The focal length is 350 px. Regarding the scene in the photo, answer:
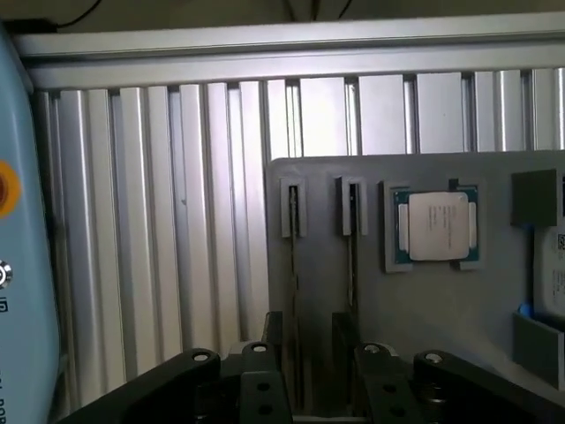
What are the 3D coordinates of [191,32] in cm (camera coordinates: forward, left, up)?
(23.0, 6.1, 12.3)

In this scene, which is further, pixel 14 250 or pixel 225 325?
pixel 225 325

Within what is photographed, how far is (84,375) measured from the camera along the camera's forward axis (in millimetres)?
238

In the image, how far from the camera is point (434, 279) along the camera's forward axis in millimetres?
229

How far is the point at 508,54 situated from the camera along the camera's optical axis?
23.4 cm

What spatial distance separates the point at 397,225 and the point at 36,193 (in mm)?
218

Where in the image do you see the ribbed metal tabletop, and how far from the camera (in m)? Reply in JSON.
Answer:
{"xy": [159, 246], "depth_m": 0.237}

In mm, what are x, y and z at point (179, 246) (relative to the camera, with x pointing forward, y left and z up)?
(239, 70, -21)

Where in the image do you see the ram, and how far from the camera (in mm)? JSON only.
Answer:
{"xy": [293, 220], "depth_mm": 205}

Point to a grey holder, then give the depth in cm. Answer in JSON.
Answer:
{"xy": [440, 309], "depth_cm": 23.0}

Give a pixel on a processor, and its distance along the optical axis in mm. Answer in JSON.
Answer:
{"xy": [435, 226], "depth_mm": 214}

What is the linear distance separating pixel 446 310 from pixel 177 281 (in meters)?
0.182

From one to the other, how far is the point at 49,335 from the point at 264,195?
6.14 inches

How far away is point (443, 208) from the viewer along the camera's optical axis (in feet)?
0.702

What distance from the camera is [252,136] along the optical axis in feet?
0.772

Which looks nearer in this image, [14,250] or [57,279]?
[14,250]

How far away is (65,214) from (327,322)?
193mm

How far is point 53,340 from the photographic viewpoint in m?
0.207

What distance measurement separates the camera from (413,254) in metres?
0.215

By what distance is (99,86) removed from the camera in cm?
23.3
